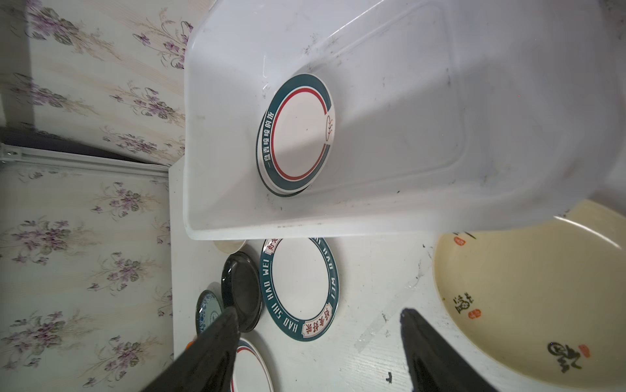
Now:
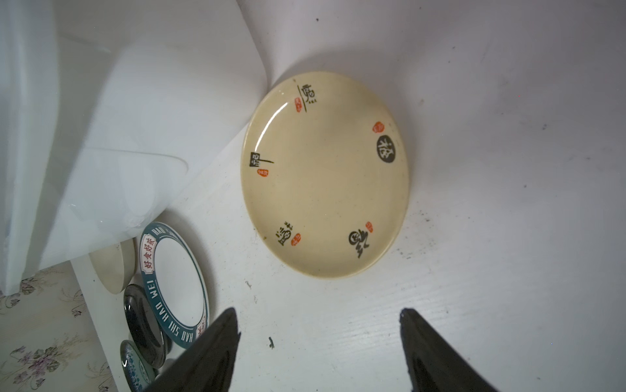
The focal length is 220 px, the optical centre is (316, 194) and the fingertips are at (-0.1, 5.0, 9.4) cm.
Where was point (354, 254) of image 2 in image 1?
[555, 365]
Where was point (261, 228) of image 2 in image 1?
[441, 289]
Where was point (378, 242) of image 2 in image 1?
[599, 373]
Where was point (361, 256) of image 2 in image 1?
[566, 372]
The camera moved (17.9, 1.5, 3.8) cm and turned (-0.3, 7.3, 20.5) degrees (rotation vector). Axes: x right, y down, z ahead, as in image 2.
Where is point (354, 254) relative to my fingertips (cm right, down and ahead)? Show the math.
Match in image 1: (555, 365)
Lens distortion: small
With the camera's turn undone = (555, 365) rotated by (0.3, -7.3, -20.5) degrees = (537, 264)
Shift in x = 537 - 354 = 183 px
Pixels from centre = 537 - 316 = 221 px
Depth = (focal length * move right - pixels from centre * move ahead) / shift = (220 * 17.9 - 221 * 3.8) / 183 = (3938 - 839.8) / 183 = 3098.2 / 183 = 16.9 cm
Right of the camera: about 3.0 cm
Down from the camera: about 4.3 cm
Offset = (right, down, depth) - fingertips = (3.0, 4.3, 16.9) - (-0.1, 5.0, 9.4) = (3.1, -0.7, 7.5) cm
Would the fingertips close on that exact spot? no
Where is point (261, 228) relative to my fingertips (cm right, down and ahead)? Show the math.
Match in image 1: (441, 289)
Lens distortion: small
With the camera's turn undone = (441, 289) rotated by (0.3, -7.3, -20.5) degrees = (429, 240)
Shift in x = 429 - 261 = 168 px
Pixels from centre = 429 - 316 = 113 px
Depth = (focal length * move right - pixels from centre * move ahead) / shift = (220 * 17.9 - 113 * 3.8) / 168 = (3938 - 429.4) / 168 = 3508.6 / 168 = 20.9 cm
Right of the camera: about -5.3 cm
Down from the camera: about 3.1 cm
Offset = (right, down, depth) - fingertips = (-5.3, 3.1, 20.9) - (-0.1, 5.0, 9.4) = (-5.2, -1.9, 11.5) cm
Would the fingertips close on that exact spot? no
